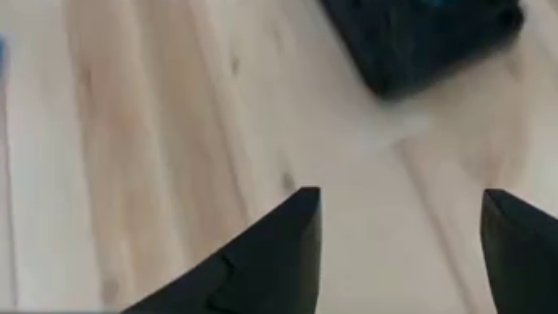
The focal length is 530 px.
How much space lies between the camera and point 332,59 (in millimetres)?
268

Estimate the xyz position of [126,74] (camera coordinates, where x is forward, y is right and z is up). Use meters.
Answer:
(0.309, -0.084, 0.047)

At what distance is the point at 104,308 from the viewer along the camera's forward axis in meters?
0.27

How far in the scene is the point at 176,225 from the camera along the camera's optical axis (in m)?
0.27

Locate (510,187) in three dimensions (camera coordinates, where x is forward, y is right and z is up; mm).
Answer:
(219, 100, -14)

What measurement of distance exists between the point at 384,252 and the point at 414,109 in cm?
6.8

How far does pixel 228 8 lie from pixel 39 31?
4.93 inches

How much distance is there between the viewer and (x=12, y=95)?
332mm

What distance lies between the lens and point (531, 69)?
231mm

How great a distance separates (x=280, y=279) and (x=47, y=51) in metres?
0.31

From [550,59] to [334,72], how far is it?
104 millimetres

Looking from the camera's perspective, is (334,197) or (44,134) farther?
(44,134)

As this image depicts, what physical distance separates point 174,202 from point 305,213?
0.19m

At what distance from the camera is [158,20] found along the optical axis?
1.031ft

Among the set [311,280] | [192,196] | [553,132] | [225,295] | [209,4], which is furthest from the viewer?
[209,4]

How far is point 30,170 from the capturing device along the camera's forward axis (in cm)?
30.9

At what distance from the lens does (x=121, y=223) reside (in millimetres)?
278

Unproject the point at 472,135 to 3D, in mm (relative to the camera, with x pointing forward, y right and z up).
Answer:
(231, 88, 9)

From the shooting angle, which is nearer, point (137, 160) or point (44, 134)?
point (137, 160)

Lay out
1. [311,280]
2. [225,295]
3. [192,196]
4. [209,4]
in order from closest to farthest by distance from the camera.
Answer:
1. [225,295]
2. [311,280]
3. [192,196]
4. [209,4]

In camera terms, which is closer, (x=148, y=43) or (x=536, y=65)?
(x=536, y=65)

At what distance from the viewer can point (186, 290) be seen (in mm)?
67
